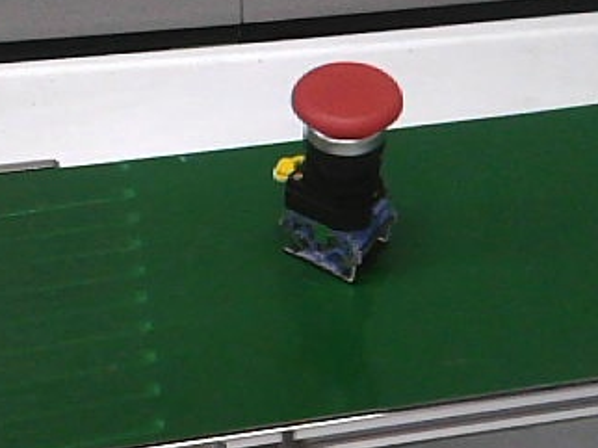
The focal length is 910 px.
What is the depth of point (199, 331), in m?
0.338
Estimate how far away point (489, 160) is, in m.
0.401
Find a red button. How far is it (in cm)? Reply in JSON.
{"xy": [350, 101], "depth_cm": 29.8}
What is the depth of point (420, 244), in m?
0.367
